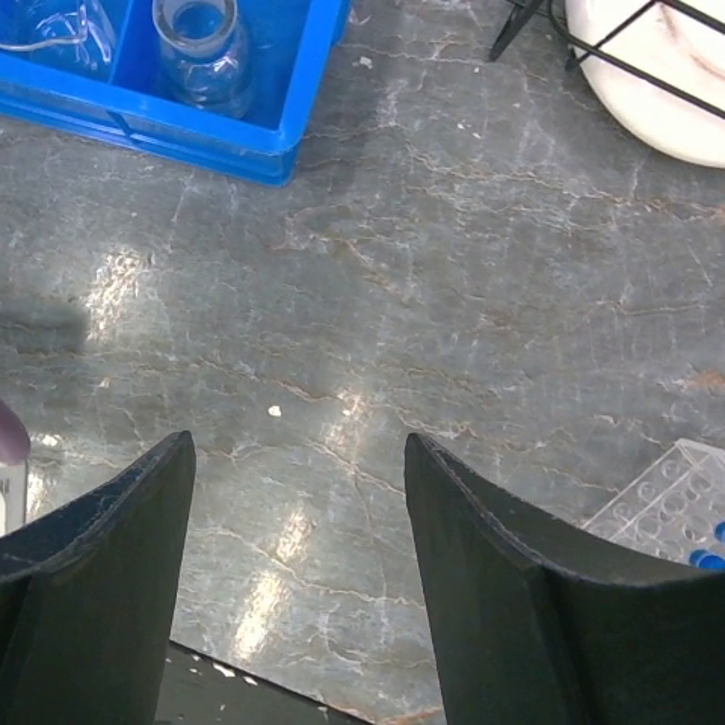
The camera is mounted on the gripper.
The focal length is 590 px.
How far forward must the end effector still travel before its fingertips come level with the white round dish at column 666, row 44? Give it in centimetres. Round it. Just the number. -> 22
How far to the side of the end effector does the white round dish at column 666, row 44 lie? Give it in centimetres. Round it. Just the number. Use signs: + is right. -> 18
